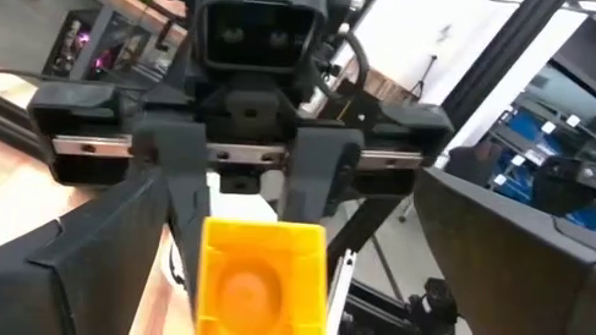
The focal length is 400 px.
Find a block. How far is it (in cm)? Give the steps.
Location: (260, 274)
Edge pixels: (198, 276), (326, 276)
Span in pixels = 326 - 198 = 128 px
True span: about 3.2 cm
Distance = focal length * true span / span in pixels = 400 * 3.2 / 128 = 10.0 cm
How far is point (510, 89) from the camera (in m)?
4.25
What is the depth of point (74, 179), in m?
0.19
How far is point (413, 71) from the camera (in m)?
4.65
